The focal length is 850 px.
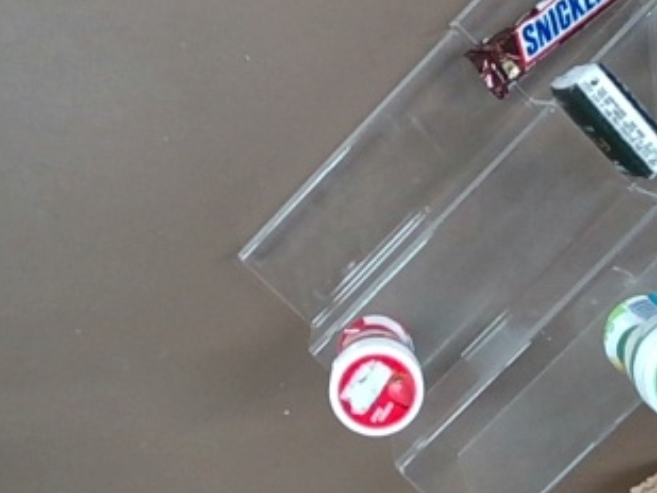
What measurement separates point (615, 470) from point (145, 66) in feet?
1.529

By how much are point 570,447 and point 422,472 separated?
0.107 metres

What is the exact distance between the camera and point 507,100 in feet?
1.930

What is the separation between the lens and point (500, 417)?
60.3 centimetres

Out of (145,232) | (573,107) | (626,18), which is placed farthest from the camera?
(145,232)

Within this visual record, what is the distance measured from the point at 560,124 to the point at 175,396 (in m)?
0.349

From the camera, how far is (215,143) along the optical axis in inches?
24.31

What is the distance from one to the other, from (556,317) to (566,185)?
9.6cm

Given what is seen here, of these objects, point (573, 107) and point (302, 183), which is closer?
point (573, 107)

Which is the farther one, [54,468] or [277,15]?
[54,468]

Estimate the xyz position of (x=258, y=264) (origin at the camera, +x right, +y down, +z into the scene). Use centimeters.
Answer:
(-5.1, 1.3, 62.6)

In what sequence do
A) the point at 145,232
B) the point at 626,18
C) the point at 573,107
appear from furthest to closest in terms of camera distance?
the point at 145,232
the point at 626,18
the point at 573,107

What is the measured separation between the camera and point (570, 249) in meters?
0.611

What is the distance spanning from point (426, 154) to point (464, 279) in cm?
9.6

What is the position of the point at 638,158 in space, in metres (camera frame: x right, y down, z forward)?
(0.169, -0.048, 0.448)

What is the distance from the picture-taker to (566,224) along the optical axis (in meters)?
0.610

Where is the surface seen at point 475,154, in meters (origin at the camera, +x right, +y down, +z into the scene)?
(0.107, -0.067, 0.607)

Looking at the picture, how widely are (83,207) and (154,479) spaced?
0.698 feet

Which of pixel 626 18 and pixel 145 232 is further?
pixel 145 232

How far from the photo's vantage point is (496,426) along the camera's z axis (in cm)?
60.3

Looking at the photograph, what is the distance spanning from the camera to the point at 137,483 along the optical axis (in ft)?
2.159

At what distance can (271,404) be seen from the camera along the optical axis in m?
0.644

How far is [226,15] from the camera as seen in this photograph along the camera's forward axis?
60.3 cm
